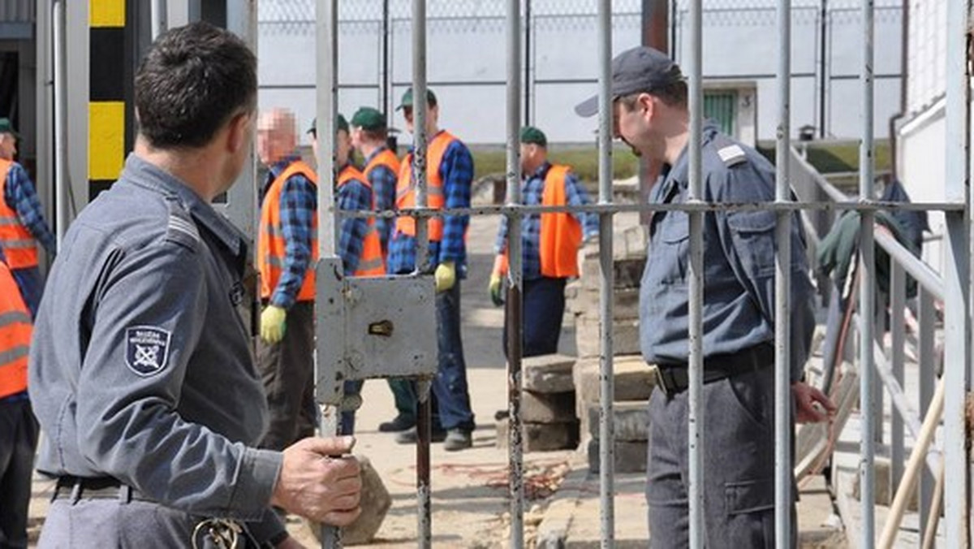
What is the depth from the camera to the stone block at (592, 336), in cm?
914.1
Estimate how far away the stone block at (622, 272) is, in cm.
892.2
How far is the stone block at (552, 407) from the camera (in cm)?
916.4
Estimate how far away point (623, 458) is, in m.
7.699
